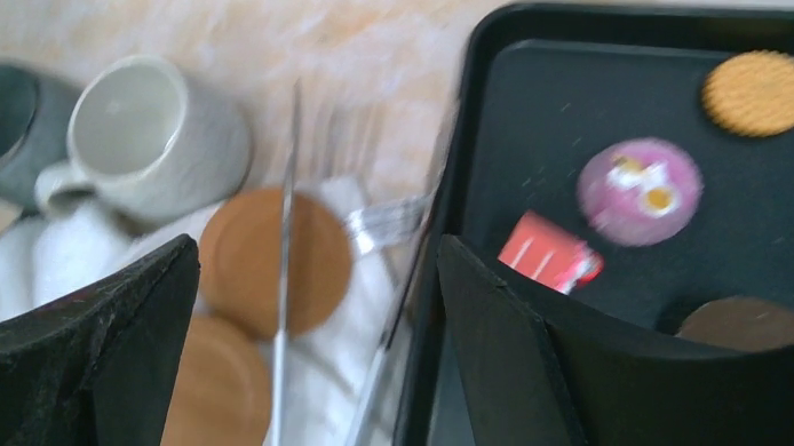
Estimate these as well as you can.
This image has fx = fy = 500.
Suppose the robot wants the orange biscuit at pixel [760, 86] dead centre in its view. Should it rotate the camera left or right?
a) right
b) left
a
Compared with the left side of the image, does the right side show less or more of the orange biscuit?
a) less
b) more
b
